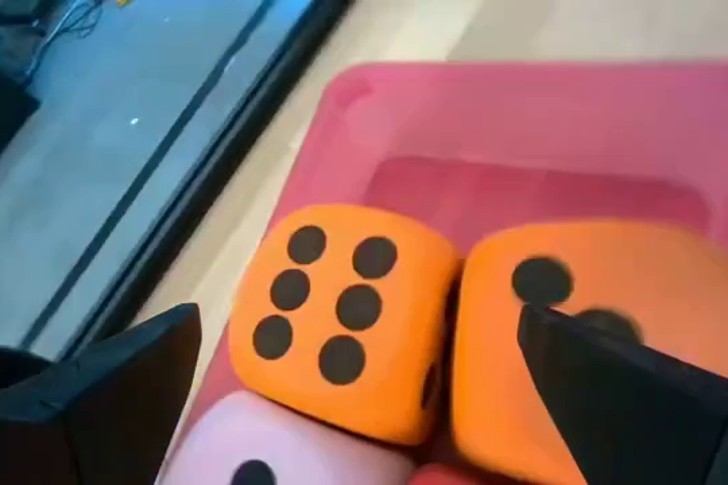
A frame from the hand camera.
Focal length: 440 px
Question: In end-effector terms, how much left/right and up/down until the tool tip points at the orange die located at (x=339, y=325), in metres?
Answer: 0.000 m to the left, 0.033 m down

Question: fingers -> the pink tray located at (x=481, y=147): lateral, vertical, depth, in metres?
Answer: 0.090 m to the right, 0.022 m up, 0.169 m forward

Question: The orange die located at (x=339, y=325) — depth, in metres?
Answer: around 0.173 m

